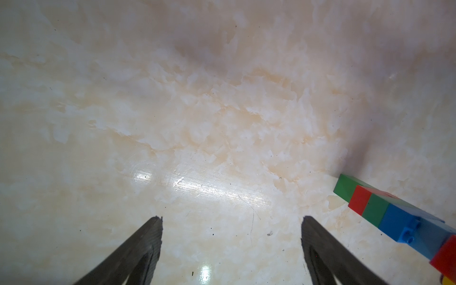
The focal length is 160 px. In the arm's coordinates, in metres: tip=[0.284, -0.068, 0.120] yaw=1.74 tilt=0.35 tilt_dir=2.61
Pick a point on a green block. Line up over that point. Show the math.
Green block: at (347, 183)
Where the gripper would land: (208, 162)
Offset right in the picture ~ 0.205 m
Offset up in the picture ~ -0.043 m
Picture right, in the arm's axes = (cos(yaw), sin(yaw)) = (cos(1.74), sin(1.74)) = (-0.168, 0.986)
Picture up, in the arm's axes = (-sin(yaw), cos(yaw)) = (-0.986, -0.168)
Move = offset right * picture right + offset up * picture up = 0.205 * (-0.168, 0.986) + (-0.043) * (-0.986, -0.168) = (0.008, 0.209) m
Goal = tip + move = (0.284, -0.068) + (0.008, 0.209) = (0.292, 0.141) m
Distance to move = sqrt(0.008**2 + 0.209**2) = 0.209 m
Lined up before the move (within 0.02 m)? 0.209 >= 0.02, so no
